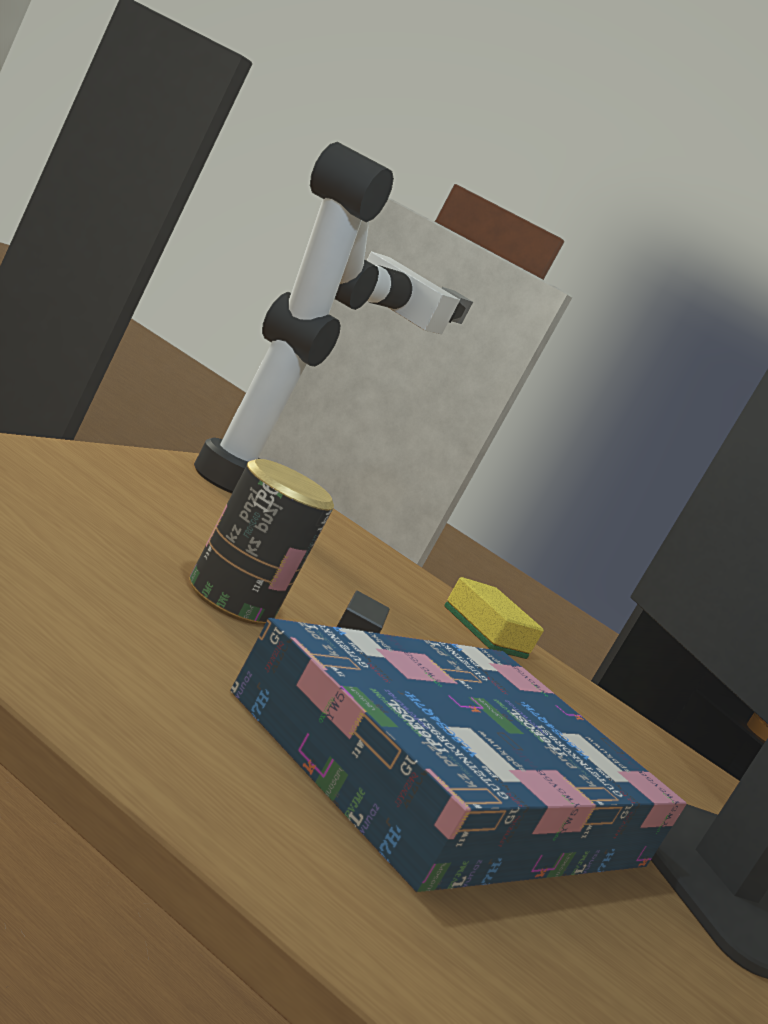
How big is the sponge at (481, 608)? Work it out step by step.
Actual size: about 10.2 cm
Endpoints: (455, 585), (531, 651)
Size in pixels = sqrt((531 - 455)^2 + (651 - 585)^2) = 101 px
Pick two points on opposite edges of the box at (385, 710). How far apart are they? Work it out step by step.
Actual size: about 26.6 cm
Endpoints: (273, 618), (583, 873)
Size in pixels = sqrt((583 - 273)^2 + (873 - 618)^2) = 401 px
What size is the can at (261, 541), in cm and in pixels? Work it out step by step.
Actual size: about 12.2 cm
Endpoints: (225, 613), (297, 472)
Size in pixels = sqrt((297 - 225)^2 + (613 - 472)^2) = 158 px
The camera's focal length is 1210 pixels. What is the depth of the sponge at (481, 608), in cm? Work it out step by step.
Depth = focal length * actual size / size in pixels = 1210 * 10.2 / 101 = 122.2 cm
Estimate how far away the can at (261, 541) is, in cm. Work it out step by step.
Depth = focal length * actual size / size in pixels = 1210 * 12.2 / 158 = 93.4 cm
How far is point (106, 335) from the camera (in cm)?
299.5
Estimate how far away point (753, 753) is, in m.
2.558
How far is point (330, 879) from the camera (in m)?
0.644
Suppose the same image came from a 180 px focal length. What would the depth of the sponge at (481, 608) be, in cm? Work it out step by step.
Depth = focal length * actual size / size in pixels = 180 * 10.2 / 101 = 18.2 cm
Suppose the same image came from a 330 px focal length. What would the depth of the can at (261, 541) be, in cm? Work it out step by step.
Depth = focal length * actual size / size in pixels = 330 * 12.2 / 158 = 25.5 cm
